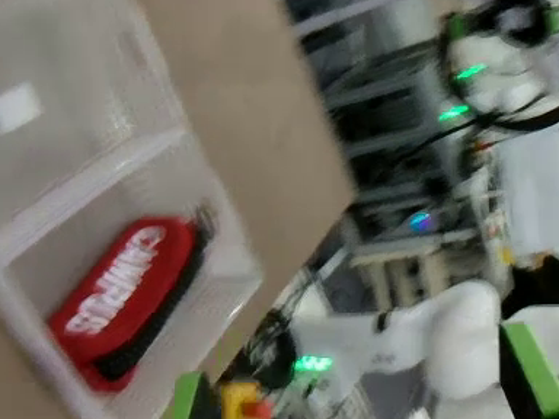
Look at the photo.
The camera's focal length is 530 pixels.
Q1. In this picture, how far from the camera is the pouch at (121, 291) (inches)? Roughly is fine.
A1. 20 in

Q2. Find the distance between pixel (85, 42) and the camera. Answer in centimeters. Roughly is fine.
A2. 56 cm

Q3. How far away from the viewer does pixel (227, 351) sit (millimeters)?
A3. 692 mm

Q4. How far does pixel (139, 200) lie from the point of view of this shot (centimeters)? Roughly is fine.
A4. 61 cm

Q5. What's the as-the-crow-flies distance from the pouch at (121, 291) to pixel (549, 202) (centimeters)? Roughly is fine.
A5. 270 cm

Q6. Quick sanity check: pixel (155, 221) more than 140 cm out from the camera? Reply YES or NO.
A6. NO

